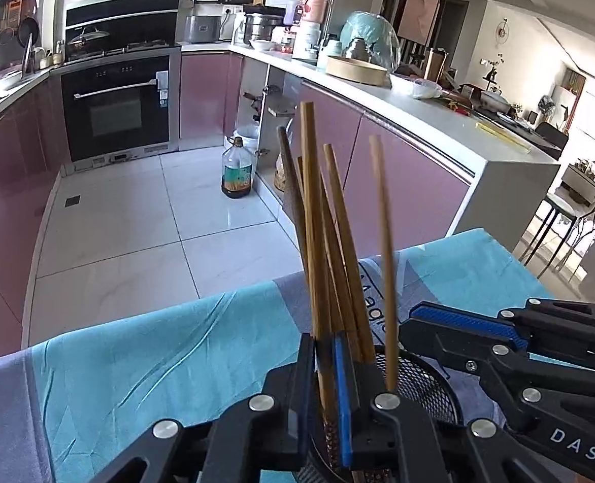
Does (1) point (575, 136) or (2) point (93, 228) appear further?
(1) point (575, 136)

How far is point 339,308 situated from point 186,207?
63.65 inches

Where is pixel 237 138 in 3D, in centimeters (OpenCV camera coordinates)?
(-31.9, -53.9, 155.8)

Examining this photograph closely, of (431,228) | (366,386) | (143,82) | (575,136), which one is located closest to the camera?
(366,386)

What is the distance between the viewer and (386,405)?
0.236 ft

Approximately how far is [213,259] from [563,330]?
1.341 m

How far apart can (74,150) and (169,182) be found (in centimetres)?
81.1

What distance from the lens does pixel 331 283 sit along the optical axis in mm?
137

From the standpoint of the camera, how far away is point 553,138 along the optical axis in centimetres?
204.2

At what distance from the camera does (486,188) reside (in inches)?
23.30

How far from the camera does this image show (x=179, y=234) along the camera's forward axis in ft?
4.733

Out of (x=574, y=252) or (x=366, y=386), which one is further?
(x=574, y=252)

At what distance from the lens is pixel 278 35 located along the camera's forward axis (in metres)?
1.479

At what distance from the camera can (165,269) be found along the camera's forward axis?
1.260 m

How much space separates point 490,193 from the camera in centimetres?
61.3

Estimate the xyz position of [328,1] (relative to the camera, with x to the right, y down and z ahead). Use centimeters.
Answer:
(12.2, -121.7, 122.9)

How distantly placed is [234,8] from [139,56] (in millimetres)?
961
